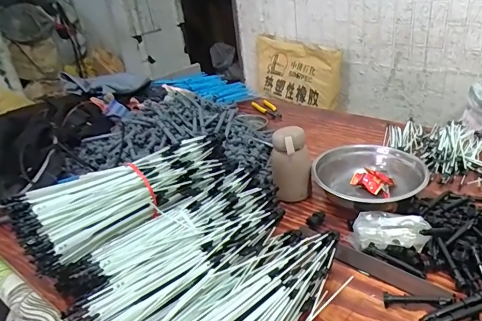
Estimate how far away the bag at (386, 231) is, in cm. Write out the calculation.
Edges: (352, 234), (431, 237)
Physical size ~ 13.2 cm
Apparent size = sqrt((431 - 352)**2 + (237 - 234)**2) = 79 px
Focal length ~ 390 px
Depth = focal length * physical size / apparent size = 390 * 13.2 / 79 = 65.2 cm
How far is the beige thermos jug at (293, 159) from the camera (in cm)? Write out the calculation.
Edges: (285, 126), (297, 201)
Physical size ~ 15.6 cm
Apparent size = sqrt((297 - 285)**2 + (201 - 126)**2) = 76 px
Depth = focal length * physical size / apparent size = 390 * 15.6 / 76 = 80.1 cm
